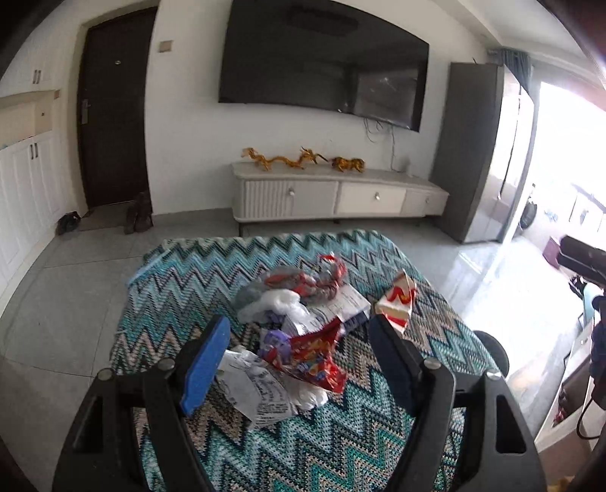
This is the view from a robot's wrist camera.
**How much depth separates the spot at pixel x=269, y=419 from the spot at pixel x=132, y=108? Roughly is fine. Say it as you would aloud.**
one hundred nine centimetres

**How far back from the lens is the spot at pixel x=212, y=418? Roughly is fine. Say it as you would aloud.**
twenty centimetres

**Camera-to-spot at pixel x=306, y=238 range? Roughly is fine. Say it as you would aloud.**
fifty-four centimetres

